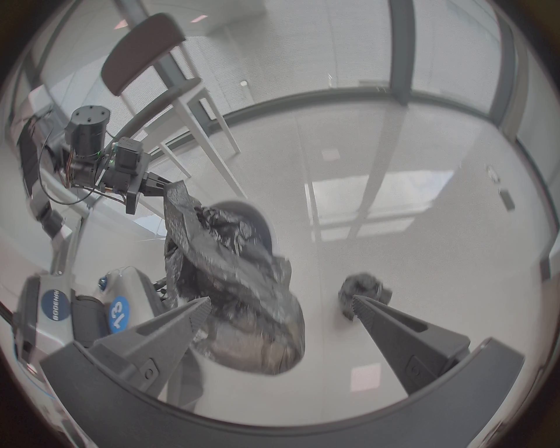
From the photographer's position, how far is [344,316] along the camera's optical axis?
1.109ft

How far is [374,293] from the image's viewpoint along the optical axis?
0.22 meters

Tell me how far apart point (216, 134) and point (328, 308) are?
1.30 m

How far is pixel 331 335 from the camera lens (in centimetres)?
32.3

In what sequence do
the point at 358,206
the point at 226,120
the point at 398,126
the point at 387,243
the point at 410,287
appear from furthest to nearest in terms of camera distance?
the point at 226,120, the point at 398,126, the point at 358,206, the point at 387,243, the point at 410,287

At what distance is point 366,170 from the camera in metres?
0.53

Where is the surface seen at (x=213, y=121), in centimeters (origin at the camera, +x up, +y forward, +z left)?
(83.1, 101.1, 53.1)

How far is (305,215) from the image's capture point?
19.91 inches

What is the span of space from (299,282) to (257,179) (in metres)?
0.46

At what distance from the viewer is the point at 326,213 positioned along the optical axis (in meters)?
0.49

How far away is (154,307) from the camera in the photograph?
10.68 inches

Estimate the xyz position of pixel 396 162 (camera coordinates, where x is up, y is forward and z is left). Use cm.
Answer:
(26.4, 51.4, -49.6)

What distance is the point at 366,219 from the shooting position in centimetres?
44.3

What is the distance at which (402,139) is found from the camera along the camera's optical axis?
568mm

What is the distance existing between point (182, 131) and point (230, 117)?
0.50 m

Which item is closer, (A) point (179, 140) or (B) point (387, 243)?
(B) point (387, 243)

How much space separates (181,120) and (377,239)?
2.053 ft

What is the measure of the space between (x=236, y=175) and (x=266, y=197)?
0.779 ft

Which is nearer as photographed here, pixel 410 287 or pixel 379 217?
pixel 410 287

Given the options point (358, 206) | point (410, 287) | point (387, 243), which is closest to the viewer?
point (410, 287)

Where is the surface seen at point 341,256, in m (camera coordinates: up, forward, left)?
(-0.091, 0.413, -0.178)

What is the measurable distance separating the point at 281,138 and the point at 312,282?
738 mm

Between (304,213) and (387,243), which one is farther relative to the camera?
(304,213)
